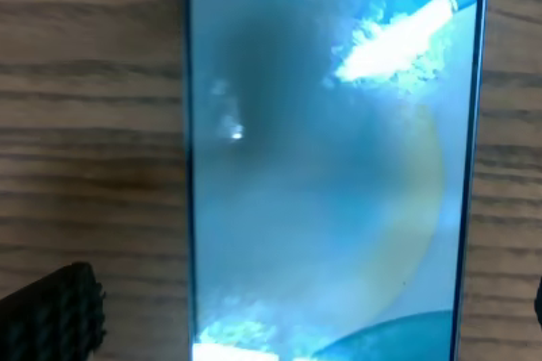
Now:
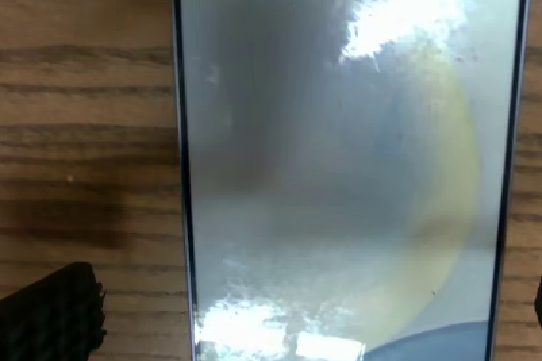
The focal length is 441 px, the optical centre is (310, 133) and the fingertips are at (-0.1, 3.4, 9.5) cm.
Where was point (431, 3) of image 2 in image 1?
[401, 32]
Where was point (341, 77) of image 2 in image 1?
[324, 92]
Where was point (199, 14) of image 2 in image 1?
[206, 37]
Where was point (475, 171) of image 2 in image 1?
[439, 176]
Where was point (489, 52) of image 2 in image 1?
[450, 73]
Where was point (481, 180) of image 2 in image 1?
[444, 184]
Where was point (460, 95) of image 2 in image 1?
[425, 109]
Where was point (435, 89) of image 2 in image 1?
[404, 104]
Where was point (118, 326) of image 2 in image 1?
[125, 310]
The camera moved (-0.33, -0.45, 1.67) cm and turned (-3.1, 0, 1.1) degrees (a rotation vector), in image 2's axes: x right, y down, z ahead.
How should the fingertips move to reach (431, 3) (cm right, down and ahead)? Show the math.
Match in image 1: (401, 32)
Lens distortion: small
Without the rotation = (401, 32) rotated by (3.1, 0, -1.1) degrees = (400, 5)
Disparity in x = 400 − 431 = -31 px
Pixels from centre = 400 − 310 = 90 px
Depth = (focal length × move right − pixels from centre × move ahead) ÷ disparity = (441 × (-0.33) − 90 × 1.67) ÷ (-31) = (-145.53 − 150.3) ÷ (-31) = -295.83 ÷ (-31) = 9.5 cm
Right of the camera = (x − centre x) × depth ÷ focal length = (431 − 310) × 9.5 ÷ 441 = 2.6 cm
Down from the camera = (y − centre y) × depth ÷ focal length = (3 − 133) × 9.5 ÷ 441 = -2.8 cm
Offset = (right, down, depth) − fingertips = (2.6, -2.8, 9.5) − (-0.1, 3.4, 9.5) = (2.7, -6.2, 0.0) cm
Between the fingers? no
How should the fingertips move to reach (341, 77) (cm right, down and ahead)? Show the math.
Match in image 1: (324, 92)
Lens distortion: small
Without the rotation = (324, 92) rotated by (3.1, 0, -1.1) degrees = (323, 68)
Disparity in x = 323 − 341 = -18 px
Pixels from centre = 323 − 310 = 13 px
Depth = (focal length × move right − pixels from centre × move ahead) ÷ disparity = (441 × (-0.33) − 13 × 1.67) ÷ (-18) = (-145.53 − 21.71) ÷ (-18) = -167.24 ÷ (-18) = 9.3 cm
Right of the camera = (x − centre x) × depth ÷ focal length = (341 − 310) × 9.3 ÷ 441 = 0.7 cm
Down from the camera = (y − centre y) × depth ÷ focal length = (77 − 133) × 9.3 ÷ 441 = -1.2 cm
Offset = (right, down, depth) − fingertips = (0.7, -1.2, 9.3) − (-0.1, 3.4, 9.5) = (0.8, -4.6, -0.2) cm
Between the fingers? no
